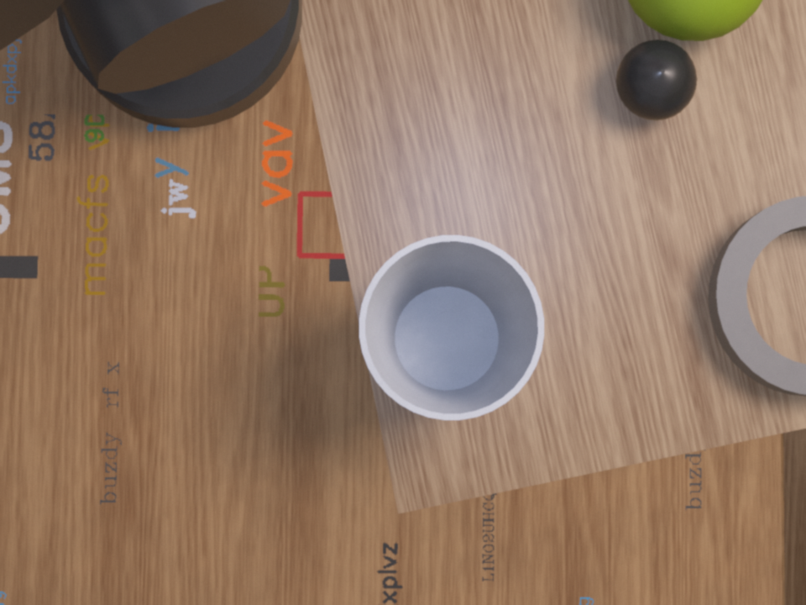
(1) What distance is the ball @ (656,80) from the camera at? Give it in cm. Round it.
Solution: 85 cm
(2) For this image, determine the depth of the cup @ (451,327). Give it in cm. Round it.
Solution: 88 cm
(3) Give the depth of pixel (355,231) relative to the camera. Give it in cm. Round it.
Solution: 89 cm
